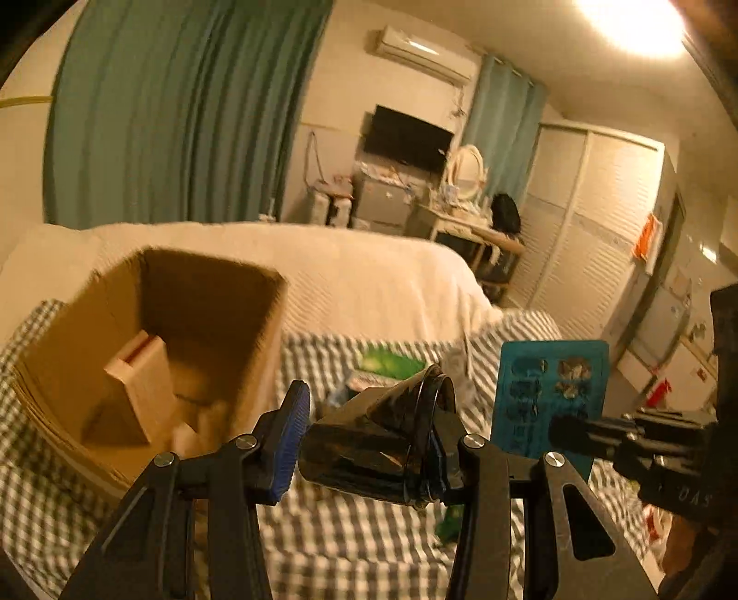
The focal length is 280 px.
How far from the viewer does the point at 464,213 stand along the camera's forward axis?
2.20 m

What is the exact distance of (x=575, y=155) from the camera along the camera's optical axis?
1677mm

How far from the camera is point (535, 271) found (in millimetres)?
2303

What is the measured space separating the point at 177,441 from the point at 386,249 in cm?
60.5

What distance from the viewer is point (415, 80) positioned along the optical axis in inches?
68.67

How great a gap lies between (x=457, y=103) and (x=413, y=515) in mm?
2820

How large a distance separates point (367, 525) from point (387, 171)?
7.784 feet

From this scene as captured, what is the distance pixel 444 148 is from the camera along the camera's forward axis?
2.08m

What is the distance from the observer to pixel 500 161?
2201mm

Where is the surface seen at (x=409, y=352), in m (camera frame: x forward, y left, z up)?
(0.480, -0.087, -0.063)

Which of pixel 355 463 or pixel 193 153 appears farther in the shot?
pixel 193 153

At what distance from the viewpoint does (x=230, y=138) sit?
1.76m

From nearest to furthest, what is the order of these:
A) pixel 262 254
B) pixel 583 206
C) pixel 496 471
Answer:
1. pixel 496 471
2. pixel 262 254
3. pixel 583 206

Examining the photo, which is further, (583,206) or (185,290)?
(583,206)

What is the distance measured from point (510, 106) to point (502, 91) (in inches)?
6.92

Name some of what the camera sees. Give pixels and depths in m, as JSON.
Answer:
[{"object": "open cardboard box", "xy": [139, 350], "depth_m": 0.220}, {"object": "black funnel-shaped cup", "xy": [383, 443], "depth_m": 0.089}]

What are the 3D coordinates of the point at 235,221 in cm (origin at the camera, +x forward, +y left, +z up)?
(215.4, 103.6, 79.5)

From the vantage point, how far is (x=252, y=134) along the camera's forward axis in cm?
179.6
